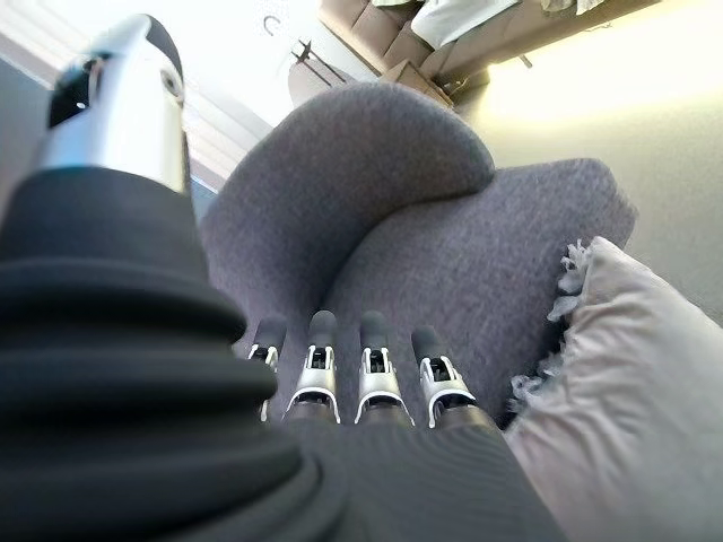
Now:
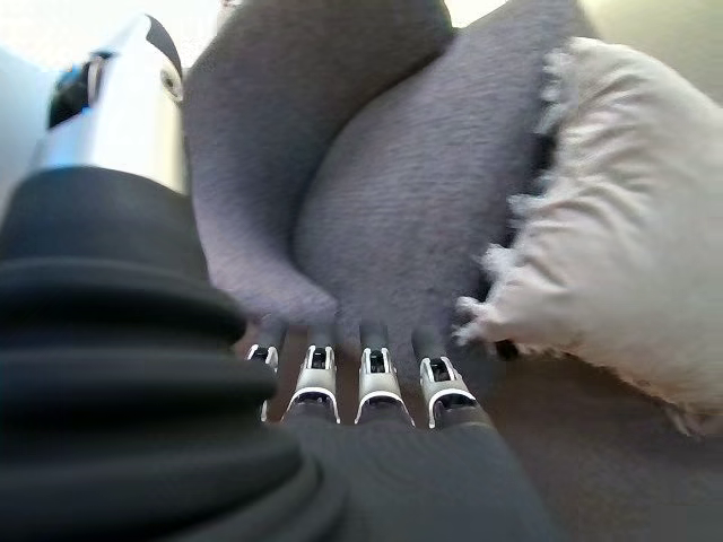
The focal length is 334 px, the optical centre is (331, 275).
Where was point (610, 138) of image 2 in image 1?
[608, 365]
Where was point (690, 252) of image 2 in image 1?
[663, 498]
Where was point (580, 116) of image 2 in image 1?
[586, 327]
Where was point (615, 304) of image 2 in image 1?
[579, 529]
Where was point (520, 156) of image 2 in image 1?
[525, 340]
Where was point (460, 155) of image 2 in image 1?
[468, 324]
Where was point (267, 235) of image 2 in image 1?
[293, 312]
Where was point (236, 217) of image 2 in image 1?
[269, 292]
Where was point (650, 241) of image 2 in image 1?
[624, 481]
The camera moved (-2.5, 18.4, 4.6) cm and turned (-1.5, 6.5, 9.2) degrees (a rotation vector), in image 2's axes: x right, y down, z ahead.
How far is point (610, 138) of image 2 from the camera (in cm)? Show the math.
Match in image 1: (608, 365)
Lens distortion: small
With the camera's turn undone = (608, 365) rotated by (1.5, -6.5, -9.2) degrees = (557, 310)
Disparity in y = 310 − 138 = 172 px
Pixels from centre = 310 − 275 = 35 px
Depth = (focal length × move down − pixels from centre × move ahead) ÷ disparity = (334 × 18.4 − 35 × 4.6) ÷ 172 = (6145.6 − 161) ÷ 172 = 5984.6 ÷ 172 = 34.8 cm
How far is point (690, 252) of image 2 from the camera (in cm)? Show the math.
Match in image 1: (663, 498)
Lens distortion: too large to triangulate
Depth by eye ≈ 31.6 cm
